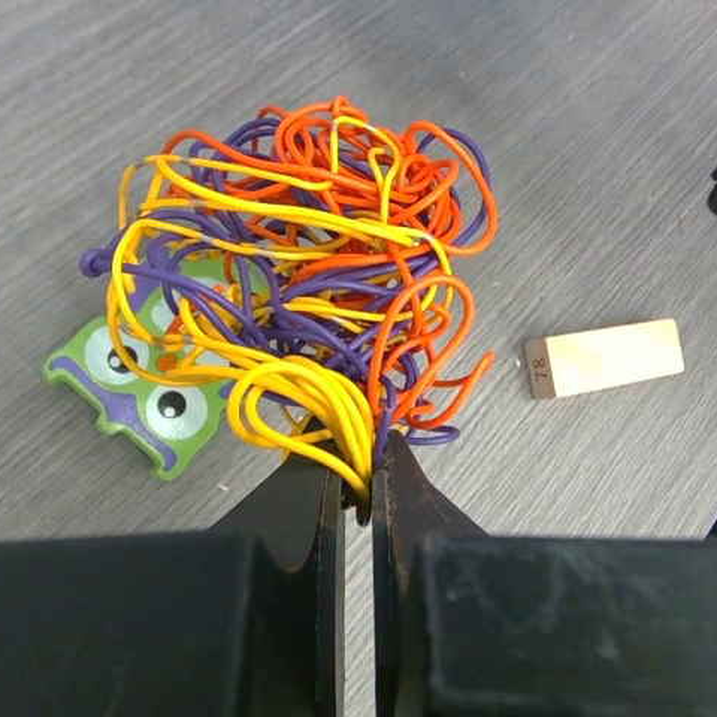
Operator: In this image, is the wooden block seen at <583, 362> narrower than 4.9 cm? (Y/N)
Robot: Y
